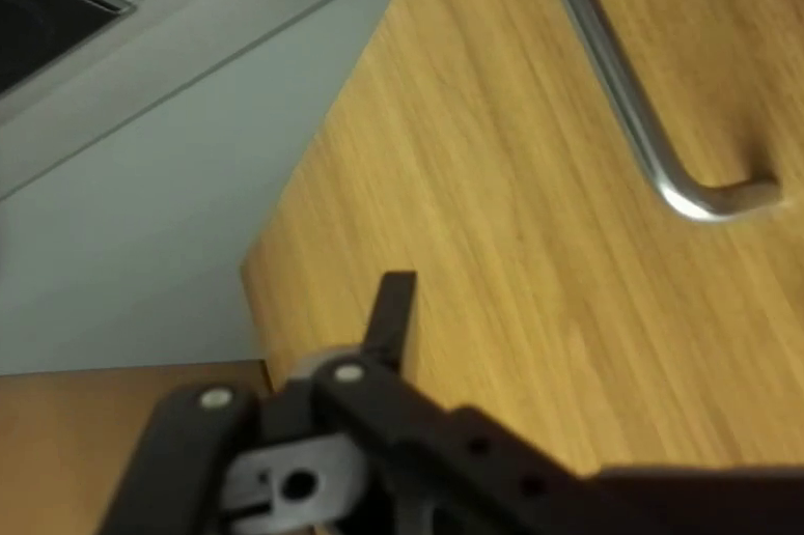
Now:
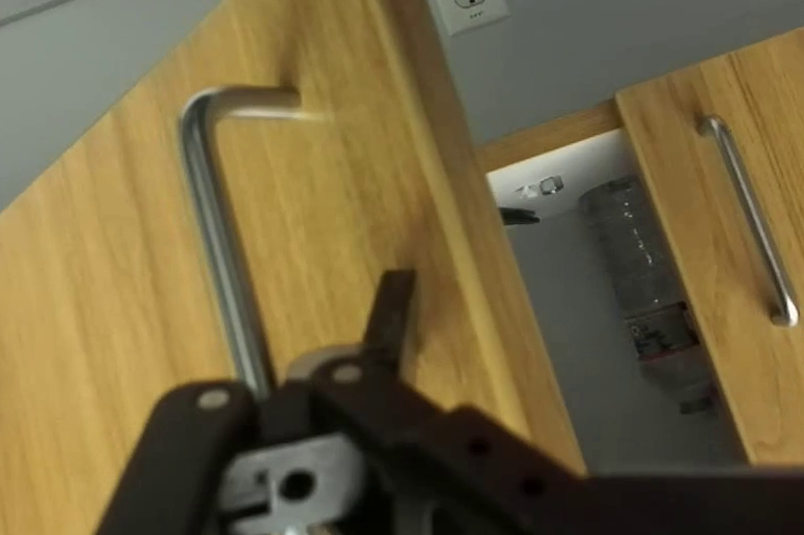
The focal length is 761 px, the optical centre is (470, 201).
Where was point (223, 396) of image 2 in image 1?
on the gripper
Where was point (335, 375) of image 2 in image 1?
on the gripper
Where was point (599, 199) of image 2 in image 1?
out of view
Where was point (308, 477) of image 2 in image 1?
on the gripper
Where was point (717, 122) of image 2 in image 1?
out of view
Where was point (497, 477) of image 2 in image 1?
on the gripper
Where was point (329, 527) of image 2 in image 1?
on the gripper
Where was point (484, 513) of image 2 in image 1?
on the gripper
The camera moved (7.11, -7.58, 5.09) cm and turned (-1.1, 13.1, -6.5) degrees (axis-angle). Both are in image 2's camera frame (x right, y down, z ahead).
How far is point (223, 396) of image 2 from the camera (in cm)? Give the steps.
Same point in image 1: it moves with the camera, so can't triangulate
Depth: about 10.8 cm
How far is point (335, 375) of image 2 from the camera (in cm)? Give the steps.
Same point in image 1: it moves with the camera, so can't triangulate
Depth: about 11.4 cm
